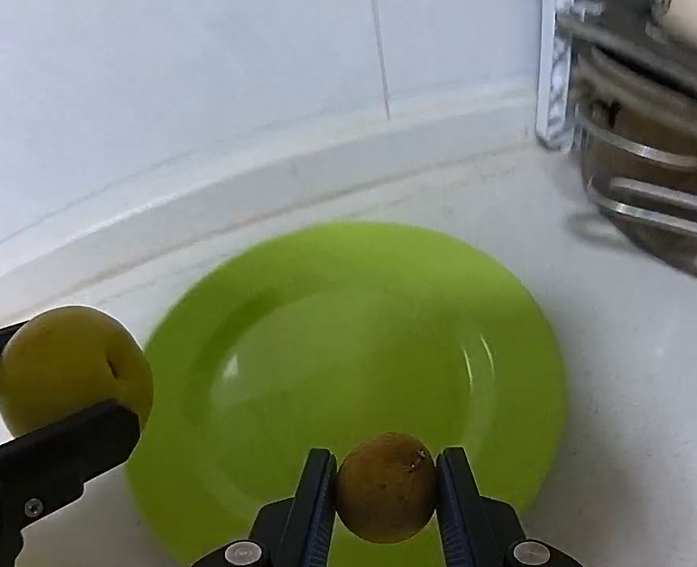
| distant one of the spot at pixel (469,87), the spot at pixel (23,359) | the spot at pixel (469,87) |
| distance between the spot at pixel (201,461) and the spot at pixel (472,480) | 16.2 centimeters |
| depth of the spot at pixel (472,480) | 9.6 centimeters |
